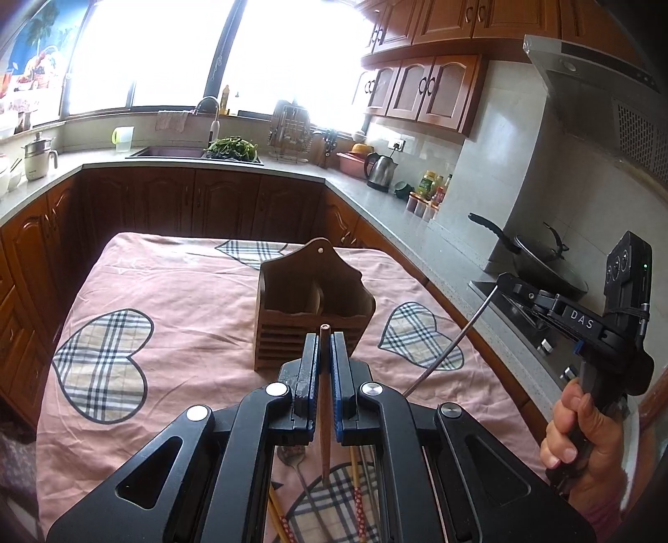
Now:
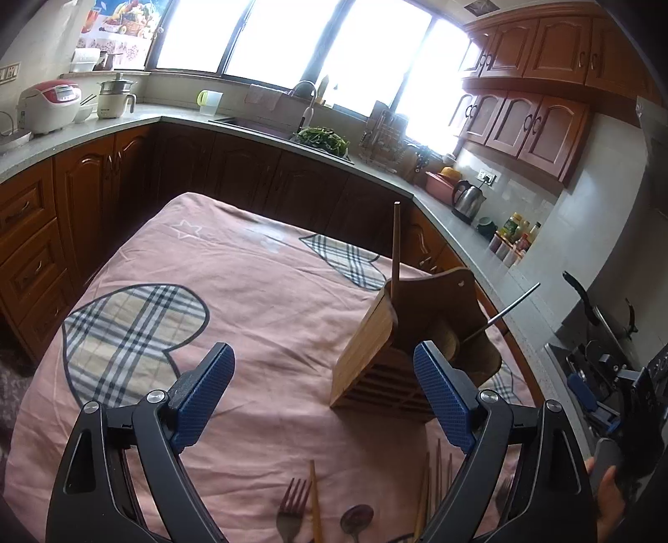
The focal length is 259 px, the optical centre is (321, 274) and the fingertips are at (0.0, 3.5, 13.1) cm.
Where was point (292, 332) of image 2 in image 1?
[216, 321]
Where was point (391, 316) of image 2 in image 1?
[261, 288]
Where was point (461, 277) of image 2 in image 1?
[320, 245]
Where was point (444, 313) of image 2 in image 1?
[316, 277]
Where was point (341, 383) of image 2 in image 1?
[255, 349]
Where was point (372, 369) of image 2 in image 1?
[261, 330]
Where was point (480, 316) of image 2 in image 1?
[351, 272]
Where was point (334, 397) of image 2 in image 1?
[254, 361]
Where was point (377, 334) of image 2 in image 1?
[258, 304]
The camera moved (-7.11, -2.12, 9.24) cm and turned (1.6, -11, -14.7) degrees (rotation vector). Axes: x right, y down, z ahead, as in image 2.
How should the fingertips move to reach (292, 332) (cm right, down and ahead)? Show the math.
Same point in image 1: (216, 321)
Lens distortion: too large to triangulate
Depth by eye ≈ 31.6 cm
Right of the camera ≈ -3.7 cm
Down from the camera ≈ 7.2 cm
Offset = (right, down, depth) - fingertips = (-3.7, 7.2, 31.6) - (0.0, 3.5, 13.1) = (-3.7, 3.7, 18.5) cm
Between the fingers? no
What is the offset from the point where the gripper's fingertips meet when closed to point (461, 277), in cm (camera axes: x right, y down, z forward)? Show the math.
Same point in image 1: (320, 245)
Lens distortion: too large to triangulate
Depth by eye ≈ 22.5 cm
Right of the camera ≈ 13.7 cm
Down from the camera ≈ 0.3 cm
Offset = (right, down, depth) - fingertips = (13.7, 0.3, 22.5) - (0.0, 3.5, 13.1) = (13.7, -3.2, 9.4) cm
Between the fingers? no
